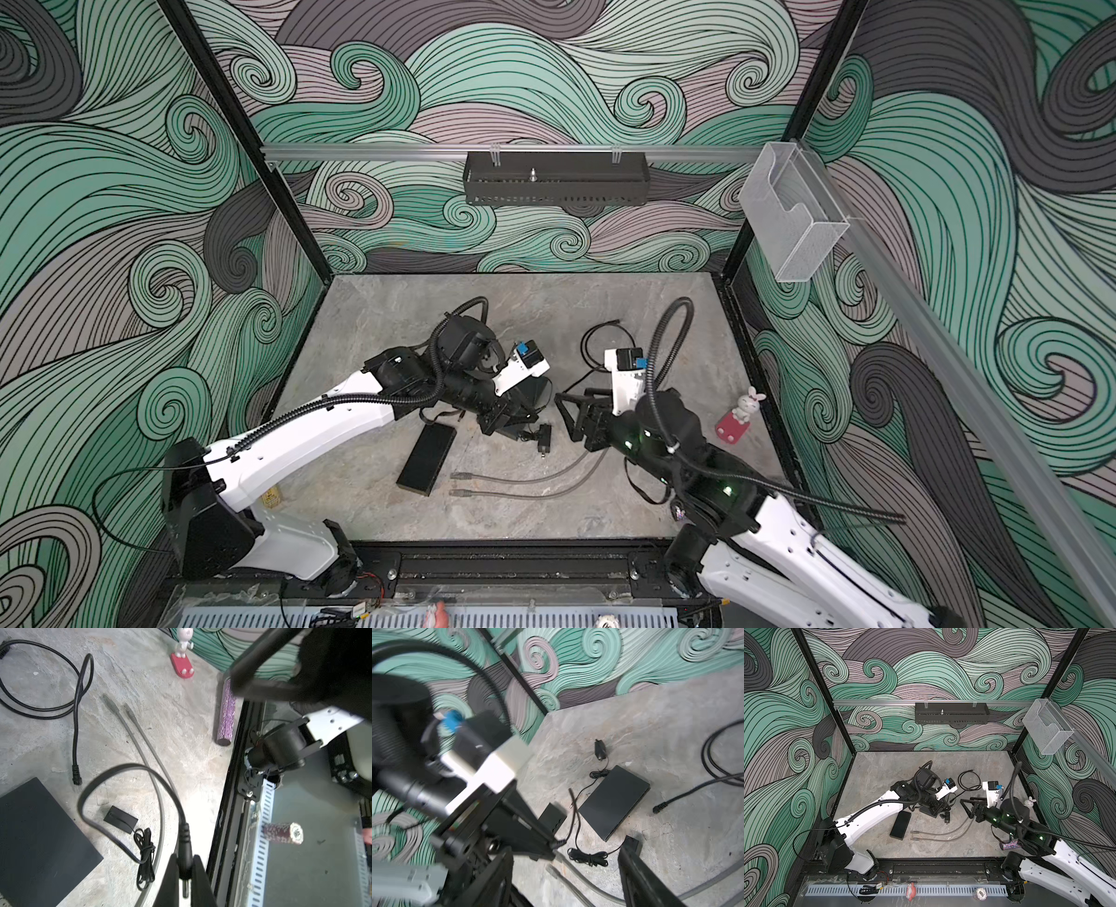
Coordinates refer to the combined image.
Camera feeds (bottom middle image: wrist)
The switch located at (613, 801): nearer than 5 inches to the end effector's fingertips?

nope

